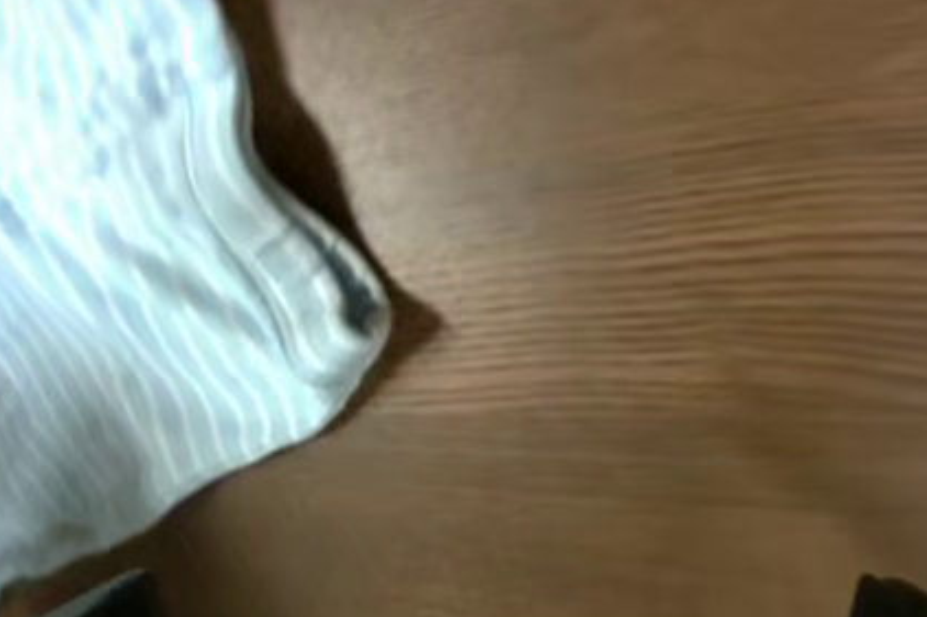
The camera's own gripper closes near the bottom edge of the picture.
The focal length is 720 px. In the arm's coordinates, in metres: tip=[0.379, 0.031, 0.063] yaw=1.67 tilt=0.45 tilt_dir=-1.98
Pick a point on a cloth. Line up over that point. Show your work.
Cloth: at (159, 308)
Going straight down, the gripper lands at: (652, 438)
Gap right in the picture ≈ -0.150 m
Gap up in the picture ≈ 0.021 m
Picture right, in the arm's axes = (cos(yaw), sin(yaw)) = (cos(1.67), sin(1.67)) = (-0.099, 0.995)
Picture up, in the arm's axes = (-sin(yaw), cos(yaw)) = (-0.995, -0.099)
Move = gap right × picture right + gap up × picture up = -0.150 × (-0.099, 0.995) + 0.021 × (-0.995, -0.099) = (-0.006, -0.151) m
Target = tip + move = (0.379, 0.031) + (-0.006, -0.151) = (0.373, -0.120) m
Distance to move = √((-0.006)² + (-0.151)²) = 0.151 m
Lined up before the move (within 0.02 m)? 0.151 ≥ 0.02, so no
